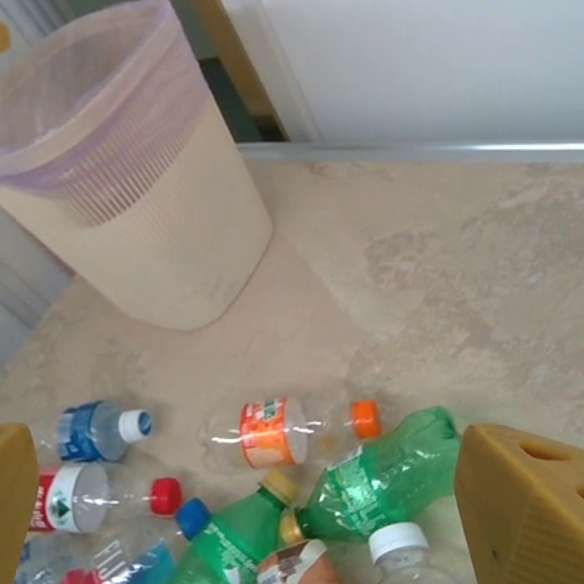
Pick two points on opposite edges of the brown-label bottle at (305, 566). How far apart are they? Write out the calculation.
Real span ≈ 5.1 cm
Edge pixels: (260, 566), (332, 566)
Apparent span = 332 - 260 = 72 px
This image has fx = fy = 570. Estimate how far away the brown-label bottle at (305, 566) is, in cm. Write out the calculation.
Depth = focal length · real span / apparent span = 570 · 5.1 / 72 = 40.4 cm
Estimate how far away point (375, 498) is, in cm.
40.6
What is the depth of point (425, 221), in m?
0.63
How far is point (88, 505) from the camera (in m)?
0.52
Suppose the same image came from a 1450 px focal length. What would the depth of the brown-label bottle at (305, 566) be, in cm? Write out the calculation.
Depth = focal length · real span / apparent span = 1450 · 5.1 / 72 = 102.7 cm
